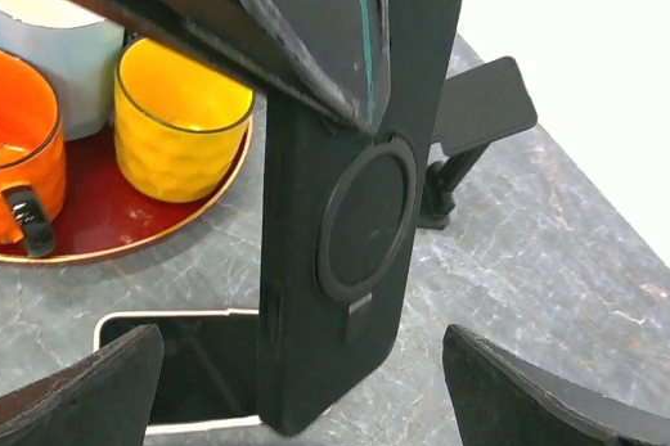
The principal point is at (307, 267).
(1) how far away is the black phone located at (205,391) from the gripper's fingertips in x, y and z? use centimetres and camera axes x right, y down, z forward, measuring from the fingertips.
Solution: (-6.2, 5.6, 16.2)
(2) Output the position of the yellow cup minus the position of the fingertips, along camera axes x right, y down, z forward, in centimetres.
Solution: (-9.5, -14.0, 24.3)
